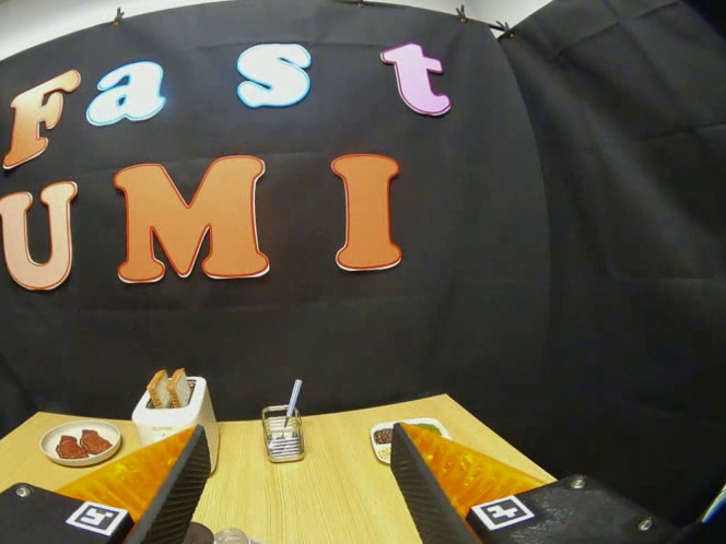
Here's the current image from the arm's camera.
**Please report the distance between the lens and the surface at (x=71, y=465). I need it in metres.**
0.41 metres

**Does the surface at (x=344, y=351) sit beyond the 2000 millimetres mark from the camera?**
no

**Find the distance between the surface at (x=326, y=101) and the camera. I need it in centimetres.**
80 centimetres

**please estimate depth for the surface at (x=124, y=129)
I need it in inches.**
27 inches

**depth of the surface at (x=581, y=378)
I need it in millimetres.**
817 millimetres

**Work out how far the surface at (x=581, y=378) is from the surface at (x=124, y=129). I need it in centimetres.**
141 centimetres

